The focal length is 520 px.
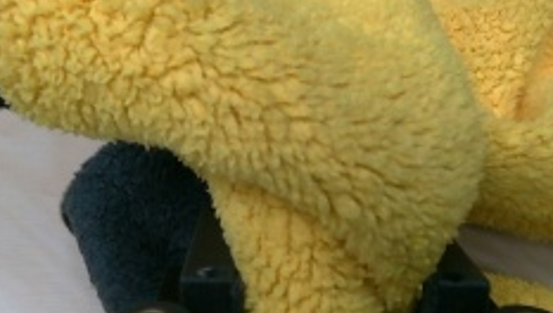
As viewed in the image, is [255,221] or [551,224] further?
[551,224]

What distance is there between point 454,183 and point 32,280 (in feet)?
0.363

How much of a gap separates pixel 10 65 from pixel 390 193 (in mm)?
53

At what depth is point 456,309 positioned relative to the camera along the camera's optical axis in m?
0.072

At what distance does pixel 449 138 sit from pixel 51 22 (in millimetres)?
55

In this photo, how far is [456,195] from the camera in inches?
2.92

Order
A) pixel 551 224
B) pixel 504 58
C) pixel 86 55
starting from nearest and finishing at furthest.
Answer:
1. pixel 86 55
2. pixel 551 224
3. pixel 504 58

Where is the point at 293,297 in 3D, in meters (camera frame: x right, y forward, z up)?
(0.002, 0.071, -0.020)

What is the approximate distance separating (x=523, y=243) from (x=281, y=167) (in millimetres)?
78

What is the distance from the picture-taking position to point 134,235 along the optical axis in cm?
10.0

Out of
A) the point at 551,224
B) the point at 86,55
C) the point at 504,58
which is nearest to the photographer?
the point at 86,55

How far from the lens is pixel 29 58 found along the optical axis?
66 millimetres

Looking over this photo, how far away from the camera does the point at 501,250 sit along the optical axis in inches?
4.70

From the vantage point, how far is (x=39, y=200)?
144 millimetres

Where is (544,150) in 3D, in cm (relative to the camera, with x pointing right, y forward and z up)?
(4.9, 9.6, 0.1)

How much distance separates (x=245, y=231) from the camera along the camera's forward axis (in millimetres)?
74

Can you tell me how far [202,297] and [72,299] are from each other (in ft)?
0.242

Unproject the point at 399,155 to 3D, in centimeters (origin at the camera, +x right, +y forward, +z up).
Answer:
(1.7, 7.1, 0.0)

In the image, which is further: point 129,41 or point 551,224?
point 551,224

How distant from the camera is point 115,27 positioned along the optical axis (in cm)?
6.6

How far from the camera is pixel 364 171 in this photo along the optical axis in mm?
70

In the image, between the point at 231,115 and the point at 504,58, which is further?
the point at 504,58

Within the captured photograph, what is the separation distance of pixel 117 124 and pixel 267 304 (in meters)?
0.033
